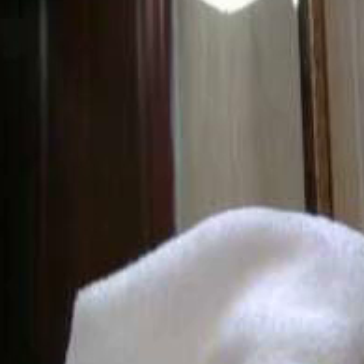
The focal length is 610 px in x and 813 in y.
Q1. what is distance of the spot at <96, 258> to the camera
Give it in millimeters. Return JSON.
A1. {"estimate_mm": 1266}

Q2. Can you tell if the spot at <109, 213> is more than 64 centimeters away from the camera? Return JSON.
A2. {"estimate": true}

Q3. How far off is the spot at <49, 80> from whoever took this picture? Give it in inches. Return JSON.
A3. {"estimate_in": 59.0}

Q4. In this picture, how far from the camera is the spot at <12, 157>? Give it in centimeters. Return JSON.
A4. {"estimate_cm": 153.6}

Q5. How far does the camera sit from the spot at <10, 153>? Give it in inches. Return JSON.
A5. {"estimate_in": 60.6}

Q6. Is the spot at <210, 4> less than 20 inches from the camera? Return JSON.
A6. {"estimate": false}

